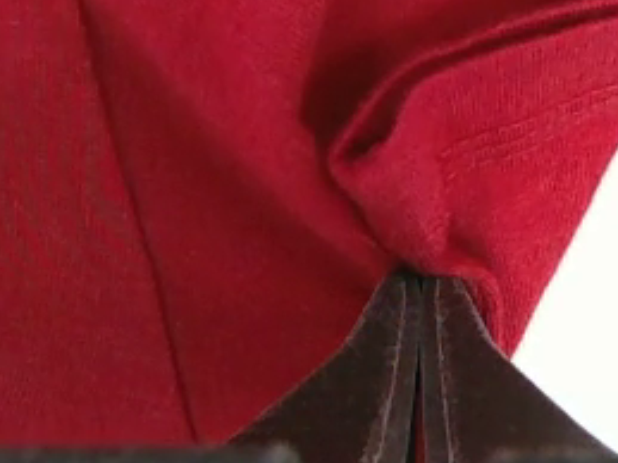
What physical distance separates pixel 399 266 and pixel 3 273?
5.9cm

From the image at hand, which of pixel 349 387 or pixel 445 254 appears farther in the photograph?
pixel 445 254

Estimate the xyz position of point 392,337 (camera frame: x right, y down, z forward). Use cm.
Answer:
(1.0, 1.3, 11.2)

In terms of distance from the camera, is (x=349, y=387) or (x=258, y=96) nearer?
(x=349, y=387)

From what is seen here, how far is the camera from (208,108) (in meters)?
0.136

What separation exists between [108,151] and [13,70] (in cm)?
1.7

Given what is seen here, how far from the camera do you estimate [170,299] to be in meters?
0.149

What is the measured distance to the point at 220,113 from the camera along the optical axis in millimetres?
136

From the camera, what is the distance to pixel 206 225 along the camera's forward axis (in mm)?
145

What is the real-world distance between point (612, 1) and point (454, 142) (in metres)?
0.032

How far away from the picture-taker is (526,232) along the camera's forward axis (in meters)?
0.147

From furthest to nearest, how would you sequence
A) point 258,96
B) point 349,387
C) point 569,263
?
1. point 569,263
2. point 258,96
3. point 349,387

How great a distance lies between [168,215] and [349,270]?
29 mm

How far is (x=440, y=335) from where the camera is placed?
11.3 centimetres

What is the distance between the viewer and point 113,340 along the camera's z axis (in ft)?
0.497

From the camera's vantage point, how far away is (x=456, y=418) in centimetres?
8.7

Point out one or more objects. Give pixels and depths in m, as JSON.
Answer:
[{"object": "sleeve", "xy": [549, 68], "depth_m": 0.138}]

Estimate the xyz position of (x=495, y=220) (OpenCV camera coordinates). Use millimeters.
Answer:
(29, -2, 146)
